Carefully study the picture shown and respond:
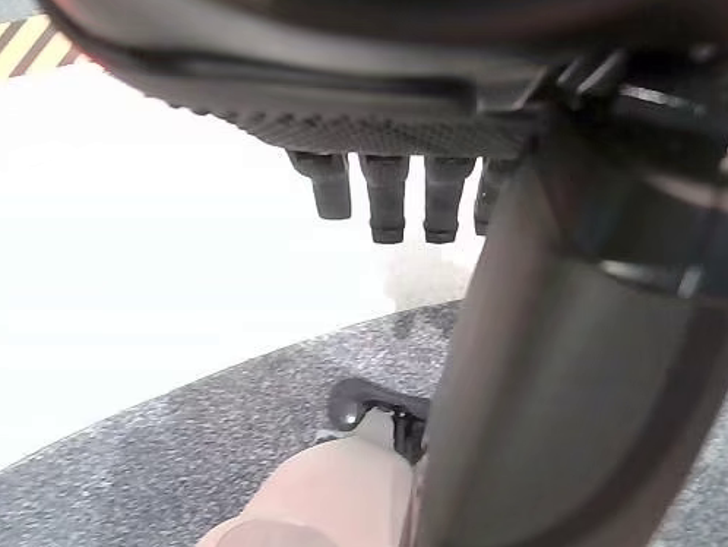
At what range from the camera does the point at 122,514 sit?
50.1cm

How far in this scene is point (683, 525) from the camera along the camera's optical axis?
0.486 metres

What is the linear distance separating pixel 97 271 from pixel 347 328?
295 mm

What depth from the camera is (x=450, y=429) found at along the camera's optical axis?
0.075 meters

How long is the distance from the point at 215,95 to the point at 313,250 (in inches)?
18.59

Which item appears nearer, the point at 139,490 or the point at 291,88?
the point at 291,88

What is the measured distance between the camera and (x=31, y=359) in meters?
0.527

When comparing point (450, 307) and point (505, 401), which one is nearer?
point (505, 401)

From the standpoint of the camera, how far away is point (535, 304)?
6.0 centimetres

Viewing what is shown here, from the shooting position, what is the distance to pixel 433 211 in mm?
163

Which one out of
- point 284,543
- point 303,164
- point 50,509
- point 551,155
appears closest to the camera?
point 551,155

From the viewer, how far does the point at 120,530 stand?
0.499m

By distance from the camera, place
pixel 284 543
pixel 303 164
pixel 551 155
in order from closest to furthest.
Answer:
pixel 551 155
pixel 303 164
pixel 284 543

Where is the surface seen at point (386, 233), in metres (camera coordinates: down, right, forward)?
(-0.017, 0.009, 0.183)

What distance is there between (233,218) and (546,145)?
517mm

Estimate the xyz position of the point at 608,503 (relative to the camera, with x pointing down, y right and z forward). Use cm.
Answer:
(3.4, 3.6, 6.2)

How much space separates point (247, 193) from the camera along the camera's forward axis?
545mm

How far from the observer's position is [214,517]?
0.499m

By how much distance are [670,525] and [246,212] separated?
61.8 cm

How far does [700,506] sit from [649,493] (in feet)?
1.987

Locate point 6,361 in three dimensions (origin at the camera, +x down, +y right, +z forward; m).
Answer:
(0.098, -0.395, 0.527)

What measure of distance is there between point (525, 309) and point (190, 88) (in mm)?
56
